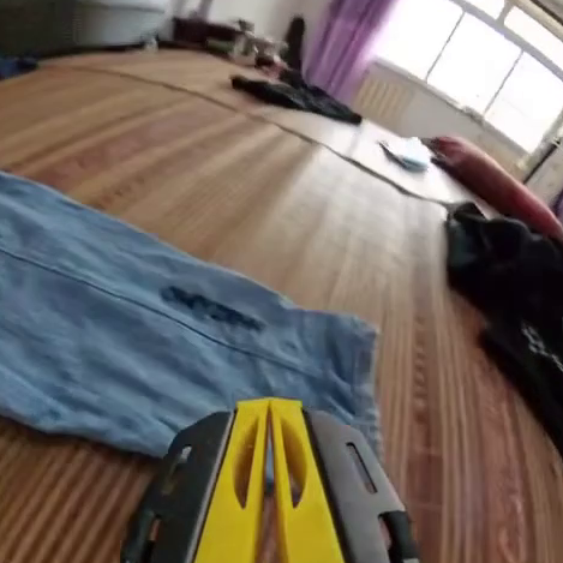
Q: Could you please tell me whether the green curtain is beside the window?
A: The curtain is actually purple; it hangs beside the window.
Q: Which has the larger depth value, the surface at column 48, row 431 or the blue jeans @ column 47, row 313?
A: blue jeans @ column 47, row 313
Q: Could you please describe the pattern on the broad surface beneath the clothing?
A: It has narrow stripes in shades of brown, tan and reddish-brown.
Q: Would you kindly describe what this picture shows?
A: A black and yellow gripper is held over a piece of blue denim on a striped brown surface, with dark clothing, a curtain and a bright window beyond.
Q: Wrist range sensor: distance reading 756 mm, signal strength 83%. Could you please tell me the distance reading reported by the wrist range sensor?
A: 756 mm
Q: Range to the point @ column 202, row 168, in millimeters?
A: 529
